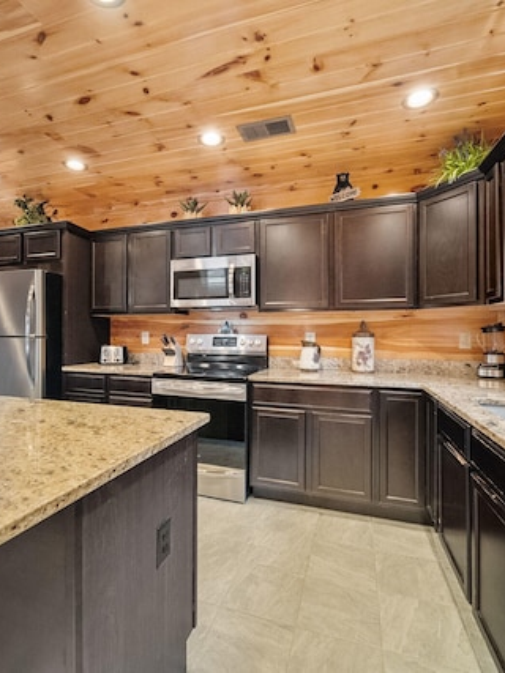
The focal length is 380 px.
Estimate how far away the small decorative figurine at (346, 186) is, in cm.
285.9
